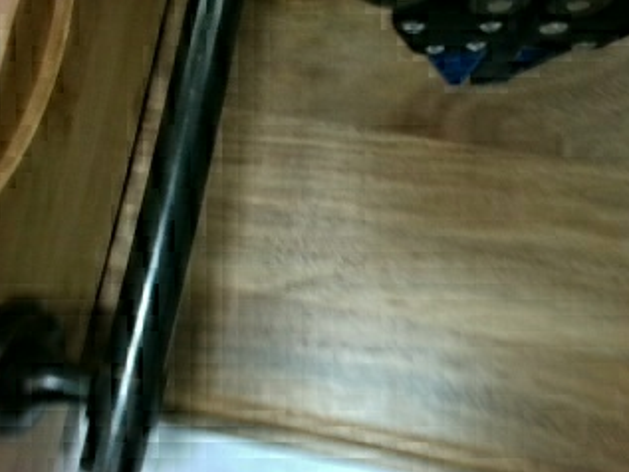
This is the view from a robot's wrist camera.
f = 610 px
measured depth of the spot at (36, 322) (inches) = 9.0
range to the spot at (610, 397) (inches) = 10.3
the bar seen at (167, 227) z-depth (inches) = 9.0
